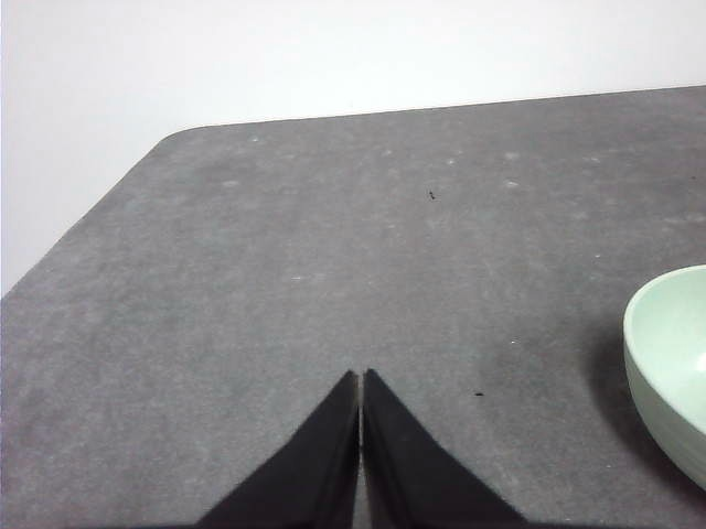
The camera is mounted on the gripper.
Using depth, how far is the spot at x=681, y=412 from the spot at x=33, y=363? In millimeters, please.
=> Just about 355mm.
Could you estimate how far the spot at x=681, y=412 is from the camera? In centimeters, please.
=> That's 18.6cm.
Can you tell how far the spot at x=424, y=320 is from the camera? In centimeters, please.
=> I'd say 32.3cm.
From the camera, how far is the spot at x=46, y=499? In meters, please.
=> Maybe 0.237m.
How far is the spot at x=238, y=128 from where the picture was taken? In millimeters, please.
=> 706mm, roughly.
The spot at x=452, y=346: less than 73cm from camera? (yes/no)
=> yes
